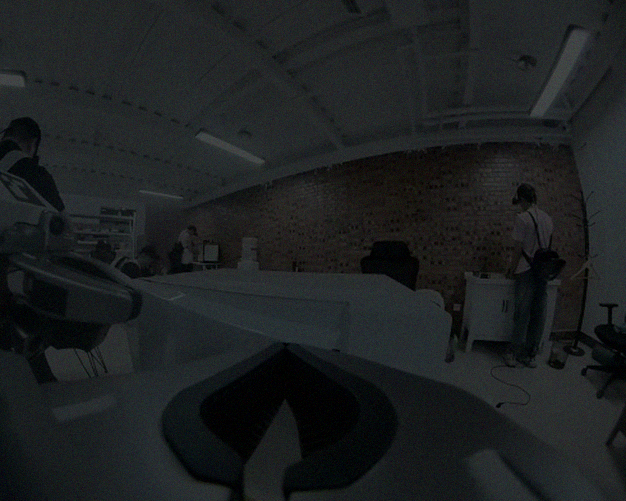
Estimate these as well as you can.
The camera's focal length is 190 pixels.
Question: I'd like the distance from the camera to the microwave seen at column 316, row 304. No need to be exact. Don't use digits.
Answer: nineteen centimetres

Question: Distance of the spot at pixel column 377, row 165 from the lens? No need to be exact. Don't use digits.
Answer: two hundred sixty-four centimetres

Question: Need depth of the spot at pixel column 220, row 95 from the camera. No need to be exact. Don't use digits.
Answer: one hundred seventy-nine centimetres

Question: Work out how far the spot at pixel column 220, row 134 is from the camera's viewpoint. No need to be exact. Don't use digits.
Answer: two hundred sixty-two centimetres

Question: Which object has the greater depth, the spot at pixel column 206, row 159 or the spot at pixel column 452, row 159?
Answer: the spot at pixel column 206, row 159

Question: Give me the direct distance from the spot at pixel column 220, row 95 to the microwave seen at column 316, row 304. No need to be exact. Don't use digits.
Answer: two hundred seventy-three centimetres

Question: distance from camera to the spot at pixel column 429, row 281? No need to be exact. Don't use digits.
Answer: two hundred thirty centimetres

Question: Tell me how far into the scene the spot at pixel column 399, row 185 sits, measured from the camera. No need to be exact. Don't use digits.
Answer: two hundred forty-nine centimetres

